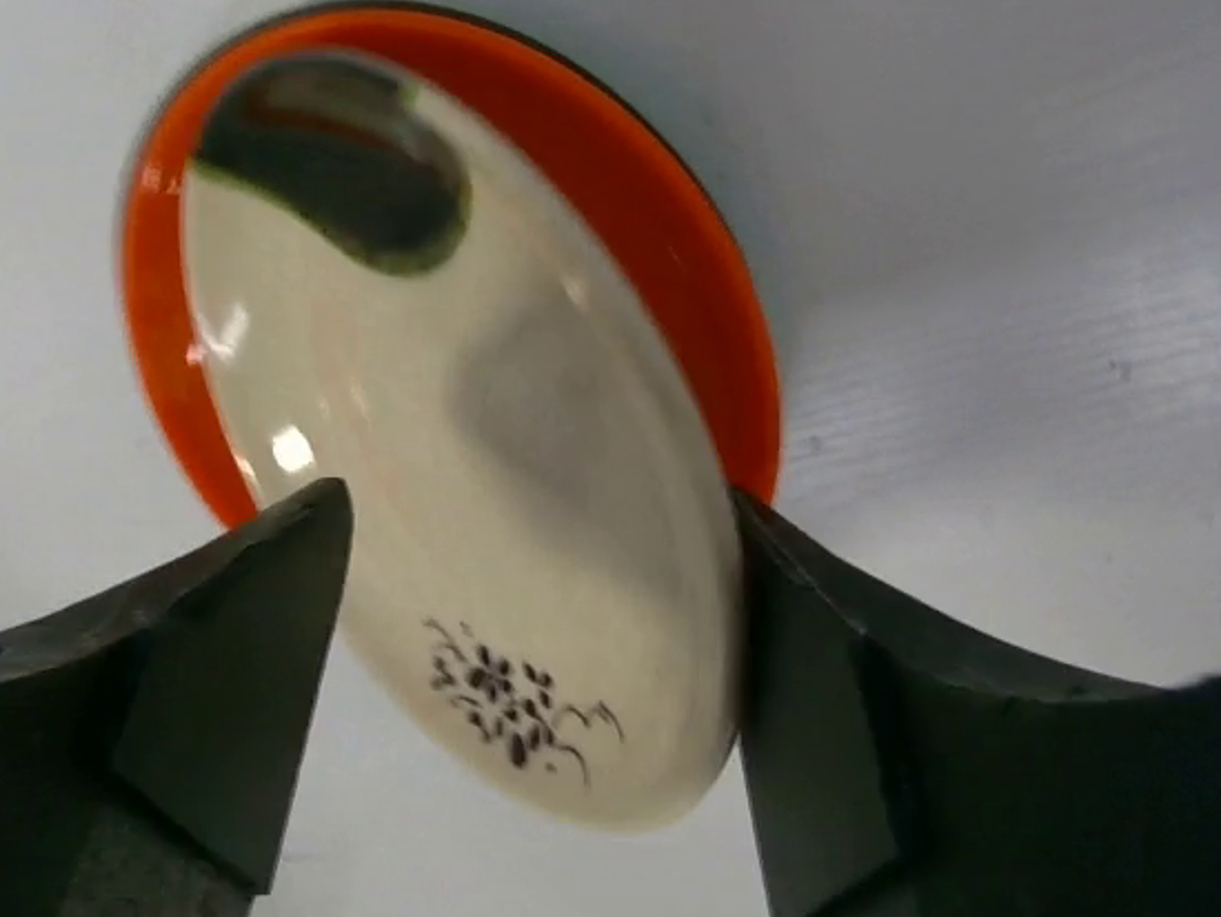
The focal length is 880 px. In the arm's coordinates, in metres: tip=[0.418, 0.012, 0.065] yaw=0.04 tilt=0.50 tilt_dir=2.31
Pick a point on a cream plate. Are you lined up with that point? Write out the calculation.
Cream plate: at (542, 602)
Where the gripper would land: (511, 504)
Offset right in the picture ≈ 0.007 m
Offset up in the picture ≈ -0.015 m
Picture right, in the arm's axes = (cos(yaw), sin(yaw)) = (cos(0.04), sin(0.04)) = (0.999, 0.040)
Picture up, in the arm's axes = (-sin(yaw), cos(yaw)) = (-0.040, 0.999)
Move = offset right * picture right + offset up * picture up = 0.007 * (0.999, 0.040) + (-0.015) * (-0.040, 0.999) = (0.008, -0.015) m
Target = tip + move = (0.418, 0.012) + (0.008, -0.015) = (0.426, -0.003) m
Length of the move = sqrt(0.008^2 + (-0.015)^2) = 0.017 m
Lined up (within 0.02 m)? 0.017 < 0.02, so yes
